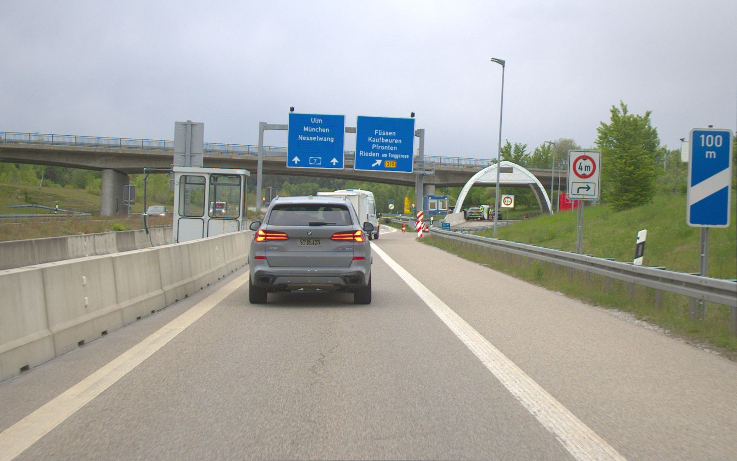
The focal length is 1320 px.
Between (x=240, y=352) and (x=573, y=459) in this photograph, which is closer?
(x=573, y=459)

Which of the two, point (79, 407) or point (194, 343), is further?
point (194, 343)

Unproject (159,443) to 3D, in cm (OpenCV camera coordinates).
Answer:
(-135, 141, 861)

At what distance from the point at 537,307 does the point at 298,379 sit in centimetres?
965

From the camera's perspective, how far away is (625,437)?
9.00m

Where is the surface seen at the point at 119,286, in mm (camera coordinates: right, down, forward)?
(-3043, 741, 16248)

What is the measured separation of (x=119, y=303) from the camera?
16.2 meters

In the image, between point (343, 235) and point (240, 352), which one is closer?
point (240, 352)

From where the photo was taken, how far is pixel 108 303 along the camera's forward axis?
1557 centimetres

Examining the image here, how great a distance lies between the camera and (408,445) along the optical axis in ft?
28.0

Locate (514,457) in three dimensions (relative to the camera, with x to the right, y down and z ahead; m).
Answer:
(0.94, 1.44, 8.25)

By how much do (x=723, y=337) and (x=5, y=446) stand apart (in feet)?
33.0

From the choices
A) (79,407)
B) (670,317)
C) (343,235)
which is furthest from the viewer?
(343,235)

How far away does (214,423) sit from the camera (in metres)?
9.42

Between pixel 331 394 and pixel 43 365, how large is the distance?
309 centimetres

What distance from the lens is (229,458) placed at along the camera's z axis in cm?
803

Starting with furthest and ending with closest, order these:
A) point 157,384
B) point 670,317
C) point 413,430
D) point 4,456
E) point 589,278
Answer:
point 589,278, point 670,317, point 157,384, point 413,430, point 4,456

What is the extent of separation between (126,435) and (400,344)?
6.54m

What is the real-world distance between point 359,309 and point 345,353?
607 cm

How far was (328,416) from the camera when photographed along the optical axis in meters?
9.77

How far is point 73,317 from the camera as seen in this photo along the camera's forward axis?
45.4ft

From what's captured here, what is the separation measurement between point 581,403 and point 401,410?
161 centimetres

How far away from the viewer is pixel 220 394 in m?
10.9
